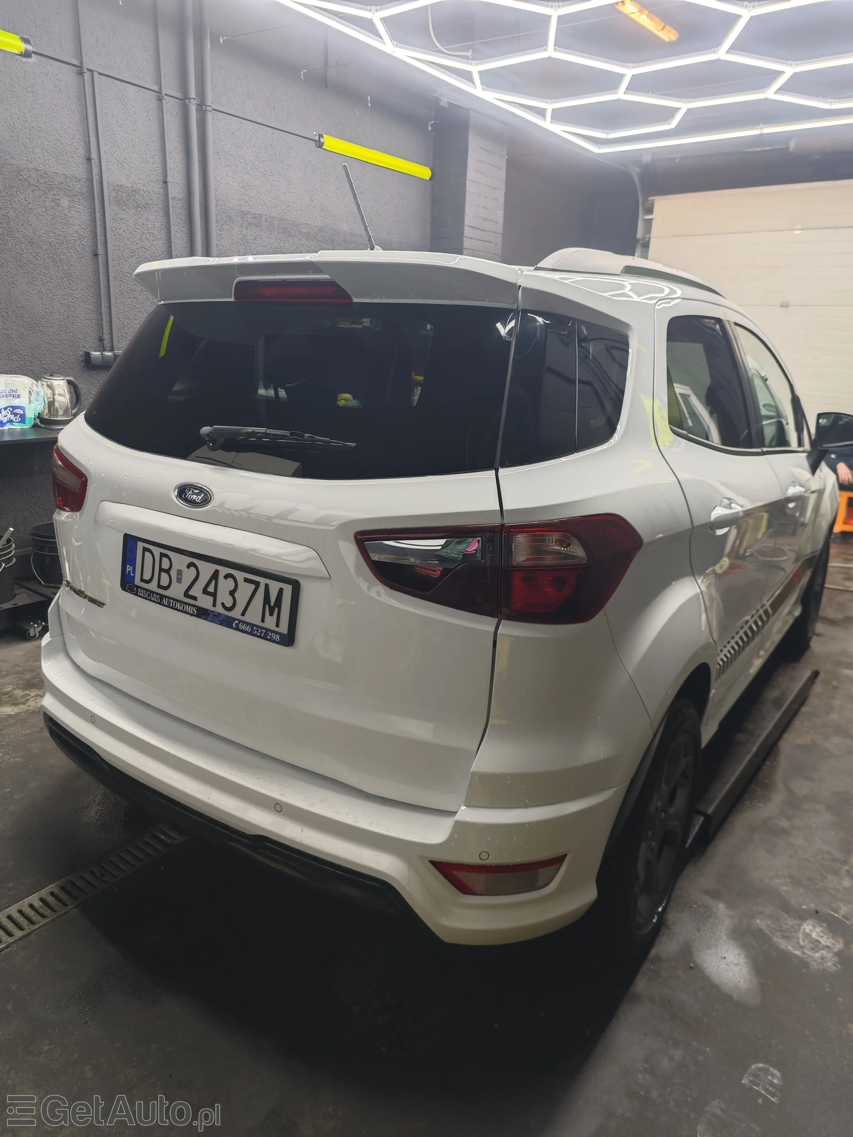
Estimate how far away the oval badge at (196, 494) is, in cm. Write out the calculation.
Edges: (175, 494), (212, 497)
True size ≈ 7.5 cm
Size in the image = √((212 - 175)² + (497 - 494)²) = 37 px
Focal length ≈ 760 px
Depth = focal length × true size / size in the image = 760 × 7.5 / 37 = 154.1 cm
